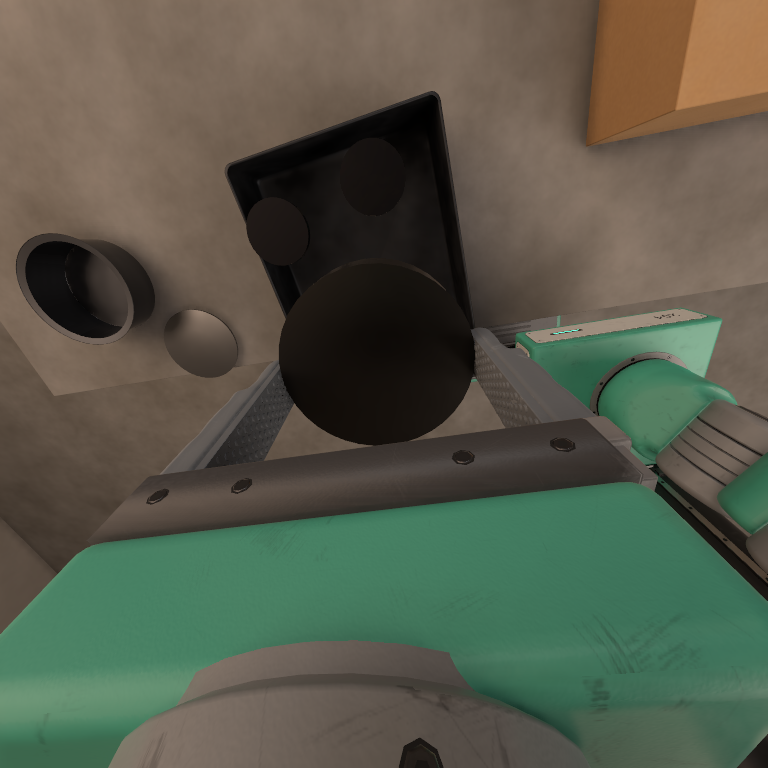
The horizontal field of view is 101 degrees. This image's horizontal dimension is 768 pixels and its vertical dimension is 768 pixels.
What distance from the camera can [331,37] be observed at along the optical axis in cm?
51.2

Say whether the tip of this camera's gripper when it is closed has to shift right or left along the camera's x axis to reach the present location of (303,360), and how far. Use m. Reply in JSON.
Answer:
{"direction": "left", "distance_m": 0.040}

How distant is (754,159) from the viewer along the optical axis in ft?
1.91

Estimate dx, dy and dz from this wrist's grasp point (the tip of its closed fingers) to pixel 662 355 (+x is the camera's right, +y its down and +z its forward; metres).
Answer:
(0.458, -0.034, 0.328)

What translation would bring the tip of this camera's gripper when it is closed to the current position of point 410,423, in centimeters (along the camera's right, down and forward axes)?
(1.8, 3.5, -0.2)

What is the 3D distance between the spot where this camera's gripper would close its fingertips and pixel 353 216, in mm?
544

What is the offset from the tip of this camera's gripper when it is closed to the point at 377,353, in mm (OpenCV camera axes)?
(-1, -4, -21)

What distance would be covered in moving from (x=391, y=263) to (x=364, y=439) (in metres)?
0.10

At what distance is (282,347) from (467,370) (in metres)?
0.10

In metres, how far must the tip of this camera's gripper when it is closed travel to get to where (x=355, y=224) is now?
0.54

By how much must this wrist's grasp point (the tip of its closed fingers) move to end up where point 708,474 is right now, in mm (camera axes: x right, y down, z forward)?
(394, 121, 194)

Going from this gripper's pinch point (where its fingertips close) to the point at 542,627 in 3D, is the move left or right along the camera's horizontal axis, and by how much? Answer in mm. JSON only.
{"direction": "right", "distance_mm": 22}

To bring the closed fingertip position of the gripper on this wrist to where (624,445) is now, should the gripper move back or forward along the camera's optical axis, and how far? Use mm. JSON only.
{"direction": "back", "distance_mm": 107}

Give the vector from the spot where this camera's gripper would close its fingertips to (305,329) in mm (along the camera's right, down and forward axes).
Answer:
(-37, -15, -27)

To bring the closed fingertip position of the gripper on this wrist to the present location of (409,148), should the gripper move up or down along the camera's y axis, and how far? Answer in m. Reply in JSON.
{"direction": "up", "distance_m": 0.417}

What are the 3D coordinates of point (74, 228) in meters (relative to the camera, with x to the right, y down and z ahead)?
(-0.628, -0.316, 0.638)

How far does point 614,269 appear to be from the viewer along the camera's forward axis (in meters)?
0.67

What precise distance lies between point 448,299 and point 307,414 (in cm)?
10.0

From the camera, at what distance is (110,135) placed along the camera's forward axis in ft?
1.87

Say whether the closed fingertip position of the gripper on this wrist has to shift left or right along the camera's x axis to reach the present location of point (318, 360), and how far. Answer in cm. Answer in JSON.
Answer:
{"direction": "left", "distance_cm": 3.2}
